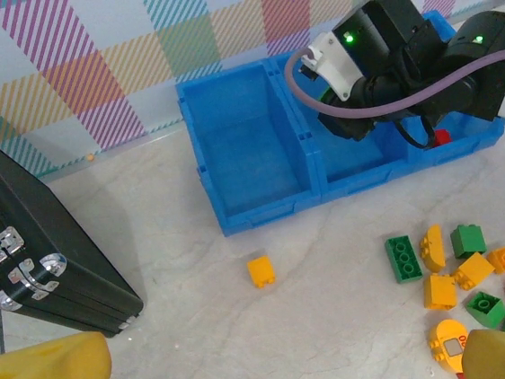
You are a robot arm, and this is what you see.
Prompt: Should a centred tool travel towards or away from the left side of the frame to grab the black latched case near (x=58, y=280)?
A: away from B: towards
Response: B: towards

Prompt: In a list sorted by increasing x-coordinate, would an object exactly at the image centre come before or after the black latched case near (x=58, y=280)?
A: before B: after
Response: B: after

